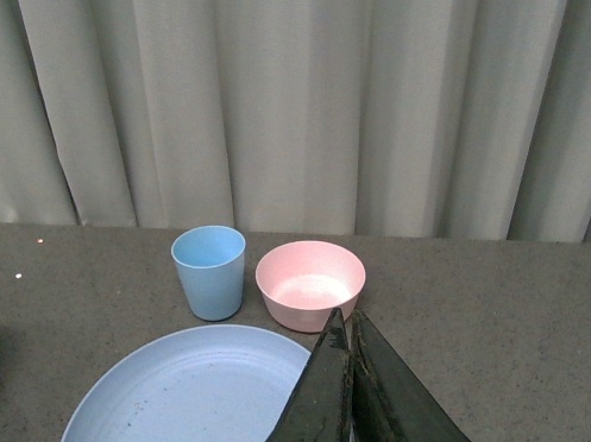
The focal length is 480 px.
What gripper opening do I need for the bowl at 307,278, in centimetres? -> I'd say 11.4 centimetres.
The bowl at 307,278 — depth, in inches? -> It's roughly 22.6 inches from the lens.
